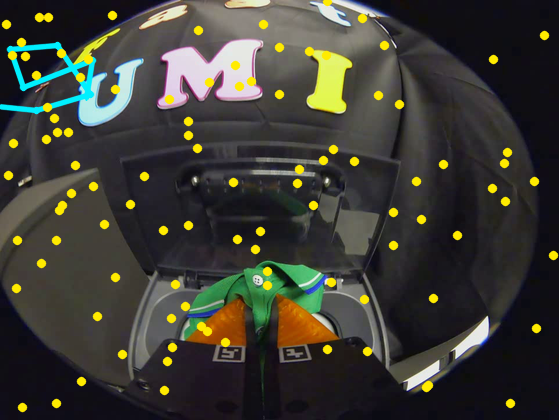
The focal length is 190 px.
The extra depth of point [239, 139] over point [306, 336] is 51.9 centimetres.
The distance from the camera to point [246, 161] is 19.0 centimetres.
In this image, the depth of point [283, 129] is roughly 60.3 centimetres.
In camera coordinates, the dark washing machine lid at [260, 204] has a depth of 21.4 centimetres.
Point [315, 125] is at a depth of 60.9 centimetres.
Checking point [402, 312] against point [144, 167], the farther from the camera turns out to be point [402, 312].
